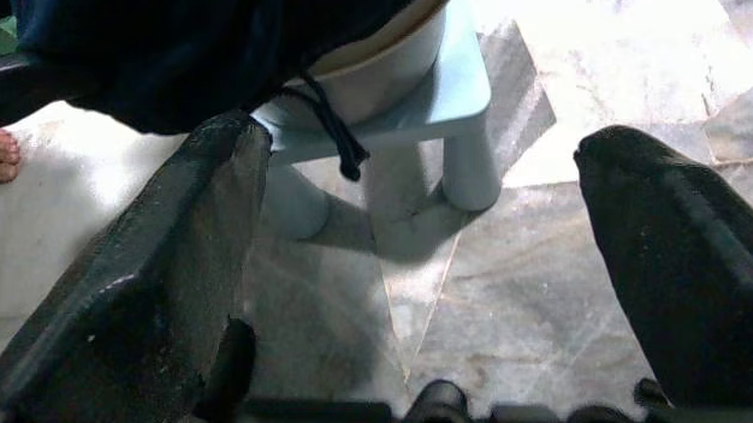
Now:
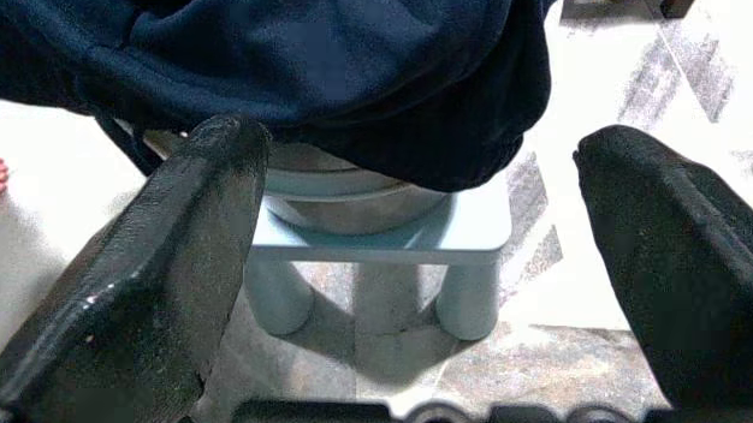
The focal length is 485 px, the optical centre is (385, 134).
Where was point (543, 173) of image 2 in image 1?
[528, 44]
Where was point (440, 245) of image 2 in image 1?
[431, 119]
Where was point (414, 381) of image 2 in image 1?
[432, 255]
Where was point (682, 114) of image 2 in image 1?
out of view
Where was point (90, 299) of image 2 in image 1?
on the gripper
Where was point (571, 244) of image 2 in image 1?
[563, 107]
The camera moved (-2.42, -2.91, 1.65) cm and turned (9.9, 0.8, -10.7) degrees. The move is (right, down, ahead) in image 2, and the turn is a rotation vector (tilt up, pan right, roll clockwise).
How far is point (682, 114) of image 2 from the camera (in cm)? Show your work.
Match in image 1: out of view, so can't triangulate
Depth by eye ≈ 85.1 cm
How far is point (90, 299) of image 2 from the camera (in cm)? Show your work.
Match in image 1: it moves with the camera, so can't triangulate
Depth by eye ≈ 5.3 cm
